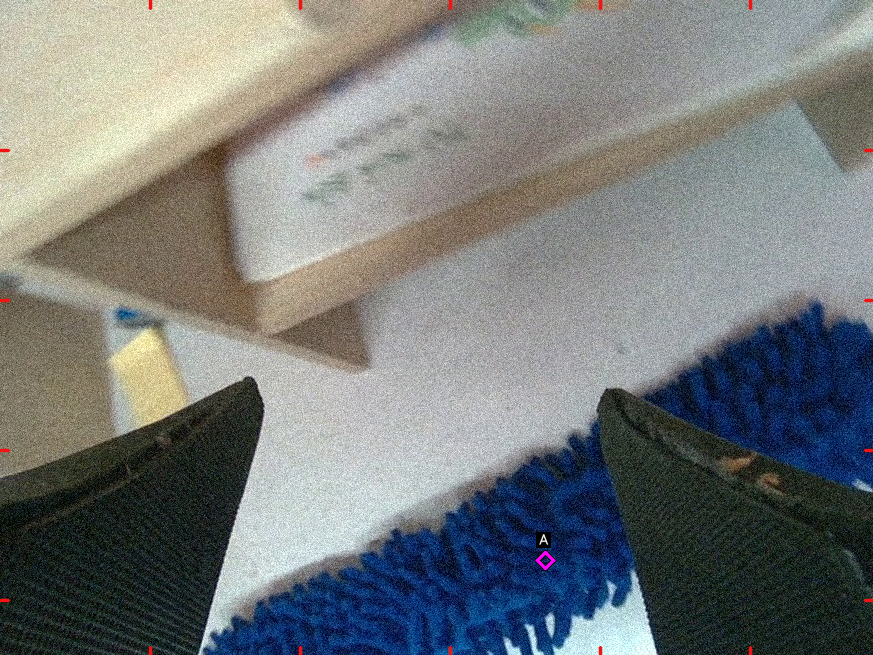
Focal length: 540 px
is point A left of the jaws no
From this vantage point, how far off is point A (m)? 0.283m
